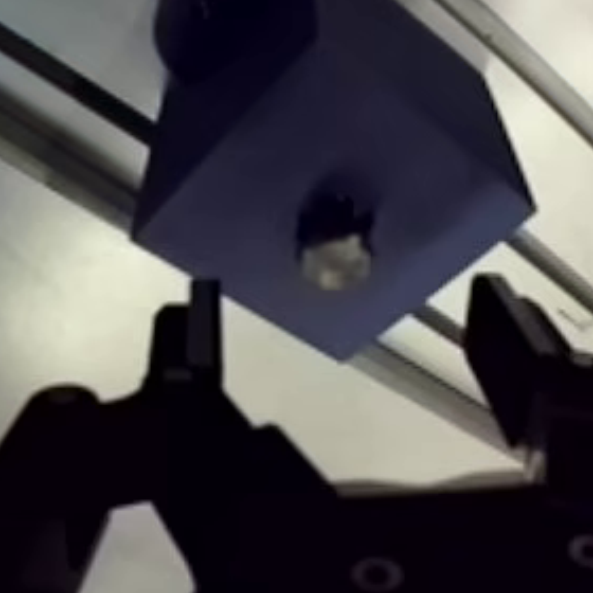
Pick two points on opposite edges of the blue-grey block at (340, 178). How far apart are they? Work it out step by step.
Real span ≈ 11.0 cm
Opposite edges: (155, 34), (458, 271)
Apparent span = √((458 − 155)² + (271 − 34)²) = 385 px
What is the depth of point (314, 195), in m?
0.195
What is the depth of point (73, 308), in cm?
31.1
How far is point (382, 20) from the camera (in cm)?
20.8
